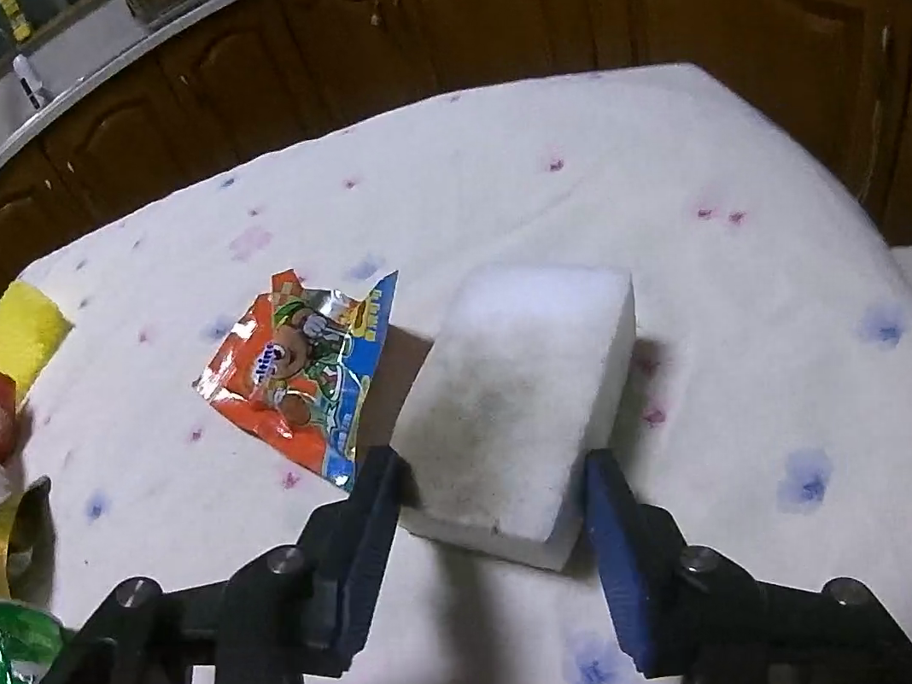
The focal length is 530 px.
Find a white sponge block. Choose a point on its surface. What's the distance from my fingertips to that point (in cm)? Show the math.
Where the fingertips would meet: at (490, 469), depth ≈ 12.9 cm
White sponge block: at (520, 380), depth ≈ 12.9 cm
Ahead = object depth − fingertip depth = 12.9 − 12.9 = 0.0 cm
Right of the fingertips ≈ 0.7 cm
Down from the fingertips ≈ -2.3 cm
Straight-line distance = √(ahead² + right² + down²) = √(0.0² + 0.7² + (-2.3)²) = 2.4 cm
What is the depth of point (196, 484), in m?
0.165
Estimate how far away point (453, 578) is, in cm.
12.6
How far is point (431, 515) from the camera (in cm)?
11.4
